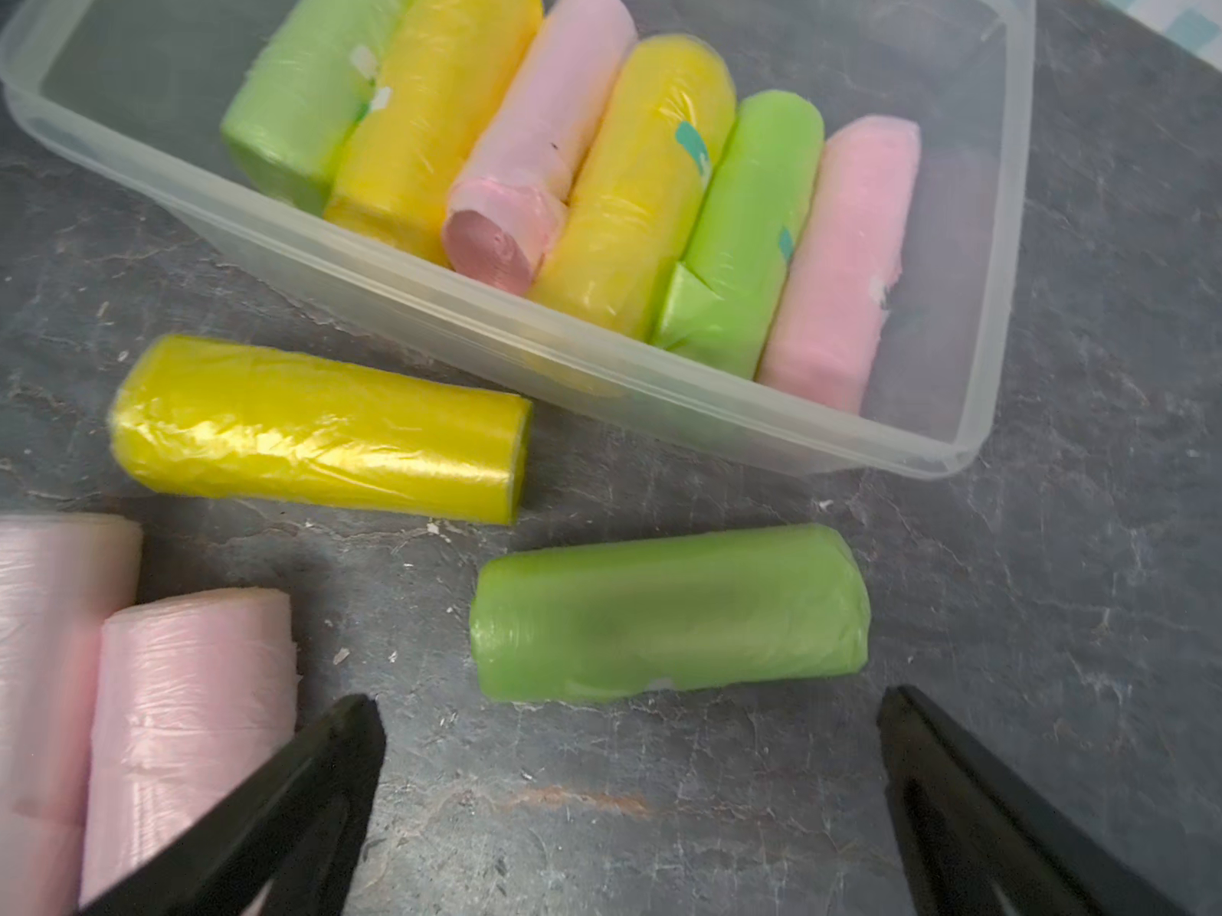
**Question:** Which way, up or down in the image, would the yellow roll located at 315,432 have to slide to end up at the green roll located at 670,613?
**Answer:** down

**Question:** Compared with the yellow roll located at 315,432, which side is the green roll located at 670,613 on in the image, left or right?
**Answer:** right

